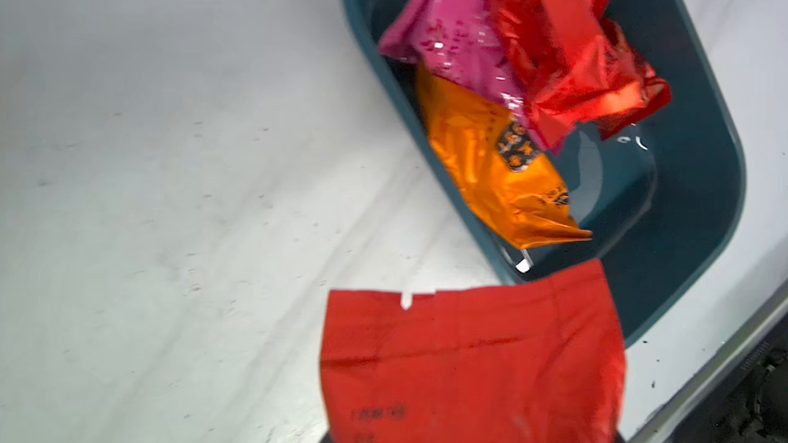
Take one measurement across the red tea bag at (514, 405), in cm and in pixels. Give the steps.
Physical size ≈ 4.4 cm
Edge pixels: (330, 426), (621, 393)
Apparent size = √((621 − 330)² + (426 − 393)²) = 293 px
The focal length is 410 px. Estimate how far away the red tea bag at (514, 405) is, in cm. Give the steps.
Distance = focal length × physical size / apparent size = 410 × 4.4 / 293 = 6.2 cm
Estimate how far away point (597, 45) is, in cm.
18.6
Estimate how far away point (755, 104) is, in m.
0.34
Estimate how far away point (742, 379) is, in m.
0.33
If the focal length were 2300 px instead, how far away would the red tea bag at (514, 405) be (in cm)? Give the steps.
Distance = focal length × physical size / apparent size = 2300 × 4.4 / 293 = 34.5 cm
